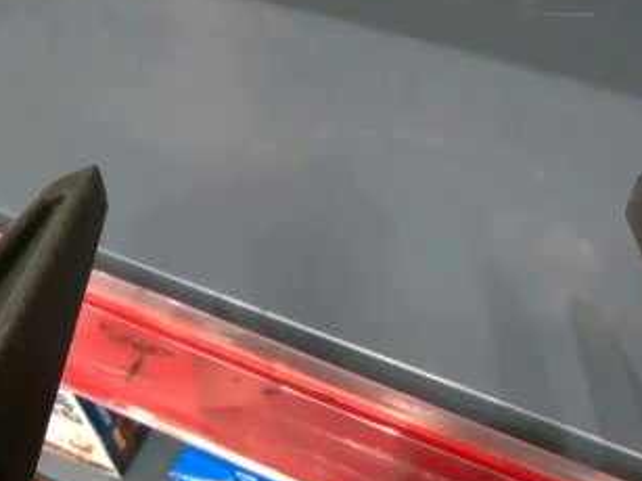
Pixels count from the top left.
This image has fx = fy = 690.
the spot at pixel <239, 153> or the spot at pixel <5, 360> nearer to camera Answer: Of the spot at pixel <239, 153> and the spot at pixel <5, 360>, the camera is closer to the spot at pixel <5, 360>.
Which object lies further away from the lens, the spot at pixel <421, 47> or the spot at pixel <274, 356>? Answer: Of the pair the spot at pixel <421, 47> and the spot at pixel <274, 356>, the one farther out is the spot at pixel <421, 47>.
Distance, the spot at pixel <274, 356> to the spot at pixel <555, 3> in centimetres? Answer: A straight line from the spot at pixel <274, 356> to the spot at pixel <555, 3> would be 19.0cm long.
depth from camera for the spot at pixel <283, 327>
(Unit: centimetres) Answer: Seen from the camera, the spot at pixel <283, 327> lies at a depth of 17.8cm.
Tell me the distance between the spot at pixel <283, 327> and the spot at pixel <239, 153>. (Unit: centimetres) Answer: Taking depth into account, the spot at pixel <283, 327> and the spot at pixel <239, 153> are 6.5cm apart.
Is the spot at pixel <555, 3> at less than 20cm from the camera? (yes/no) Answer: no
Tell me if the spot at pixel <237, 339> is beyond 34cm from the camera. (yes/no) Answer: no
